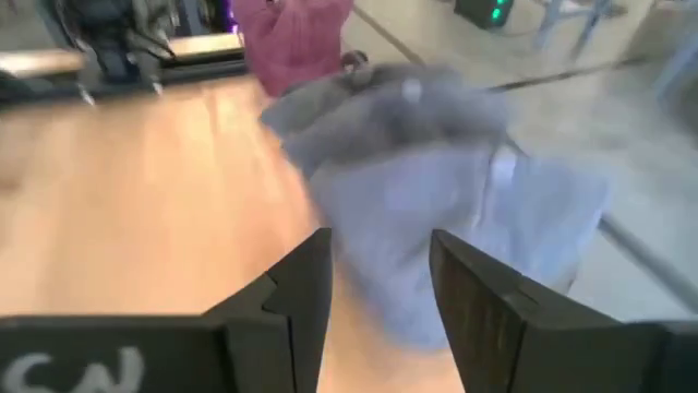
Q1. Quick one: is the grey hats located at (424, 187) leftward of the tool tip?
A1. No.

Q2. What distance along the pointing axis separates the jaws from the grey hats located at (424, 187)?
A2. 9.7 cm.

